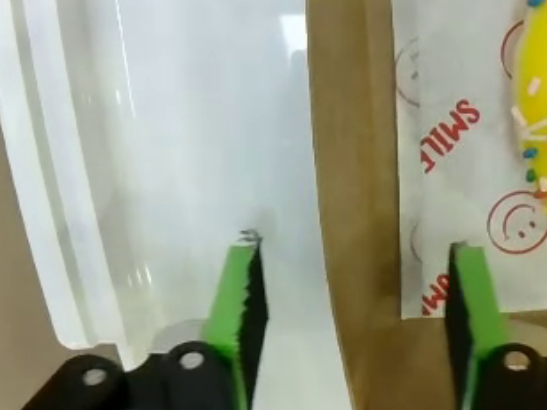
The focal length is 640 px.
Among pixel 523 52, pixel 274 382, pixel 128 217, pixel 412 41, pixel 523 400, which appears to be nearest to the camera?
pixel 523 400

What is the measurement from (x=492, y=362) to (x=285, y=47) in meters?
0.090

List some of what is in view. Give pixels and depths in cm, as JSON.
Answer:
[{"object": "brown cardboard box", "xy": [348, 139], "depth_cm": 14.8}]

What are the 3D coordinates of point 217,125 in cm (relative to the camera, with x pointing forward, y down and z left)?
(16.4, -2.0, 1.4)

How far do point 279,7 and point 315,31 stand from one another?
0.087 feet

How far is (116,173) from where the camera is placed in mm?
168

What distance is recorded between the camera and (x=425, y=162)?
0.535 ft

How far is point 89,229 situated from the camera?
0.532 feet

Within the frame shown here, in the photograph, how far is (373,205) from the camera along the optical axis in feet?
0.535

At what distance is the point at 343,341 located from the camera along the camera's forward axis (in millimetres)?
151

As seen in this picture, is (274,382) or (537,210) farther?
(274,382)

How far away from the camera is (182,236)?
177mm

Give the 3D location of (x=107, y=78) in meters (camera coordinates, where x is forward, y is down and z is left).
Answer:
(0.160, -0.032, 0.043)

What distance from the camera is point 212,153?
16.7 cm

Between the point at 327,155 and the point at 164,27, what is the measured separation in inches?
2.13

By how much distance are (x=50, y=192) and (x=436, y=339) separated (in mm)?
109

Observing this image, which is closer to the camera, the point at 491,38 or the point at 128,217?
the point at 491,38

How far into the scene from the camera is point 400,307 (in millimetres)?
178
